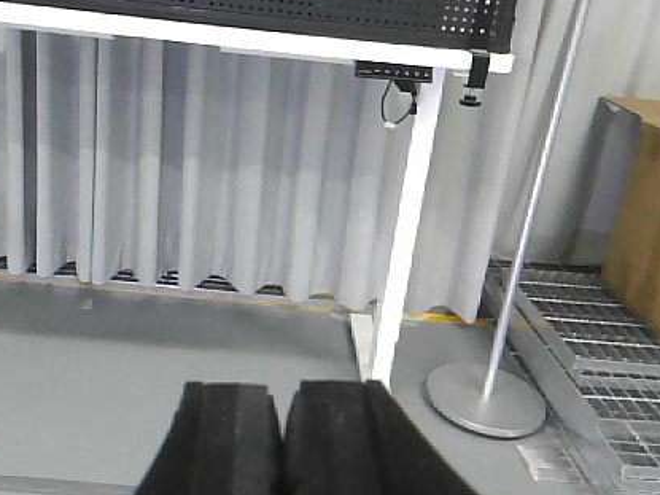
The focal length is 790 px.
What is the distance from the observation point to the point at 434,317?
7.481 ft

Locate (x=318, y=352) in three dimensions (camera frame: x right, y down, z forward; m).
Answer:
(-0.029, 0.267, 2.010)

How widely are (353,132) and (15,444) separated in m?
1.10

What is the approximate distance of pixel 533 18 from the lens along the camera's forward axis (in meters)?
1.93

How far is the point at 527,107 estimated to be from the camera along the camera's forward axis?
2.12 metres

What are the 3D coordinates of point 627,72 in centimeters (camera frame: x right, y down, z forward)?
(80.0, -47.4, 219.6)

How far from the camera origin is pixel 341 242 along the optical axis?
2.19m

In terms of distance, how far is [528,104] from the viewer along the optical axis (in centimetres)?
211.6

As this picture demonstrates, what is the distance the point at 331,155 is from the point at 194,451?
1999 mm

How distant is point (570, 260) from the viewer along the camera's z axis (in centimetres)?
242.4

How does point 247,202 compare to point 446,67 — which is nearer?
point 446,67

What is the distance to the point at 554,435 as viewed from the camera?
1816mm

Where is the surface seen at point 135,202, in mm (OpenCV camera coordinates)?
(-516, -118, 2076)

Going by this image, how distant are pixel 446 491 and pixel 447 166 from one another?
2.05m

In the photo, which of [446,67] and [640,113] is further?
[640,113]

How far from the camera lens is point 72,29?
1216 mm

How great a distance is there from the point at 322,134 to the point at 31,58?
2.449ft

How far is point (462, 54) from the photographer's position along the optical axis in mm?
1294

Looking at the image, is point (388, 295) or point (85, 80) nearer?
point (388, 295)

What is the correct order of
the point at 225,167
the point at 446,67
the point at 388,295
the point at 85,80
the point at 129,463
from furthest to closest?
the point at 225,167 → the point at 85,80 → the point at 388,295 → the point at 129,463 → the point at 446,67

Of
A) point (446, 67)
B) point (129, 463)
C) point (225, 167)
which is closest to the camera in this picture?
point (446, 67)

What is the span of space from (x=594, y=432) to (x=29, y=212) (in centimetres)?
146.9

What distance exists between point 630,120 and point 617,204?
26.2 centimetres
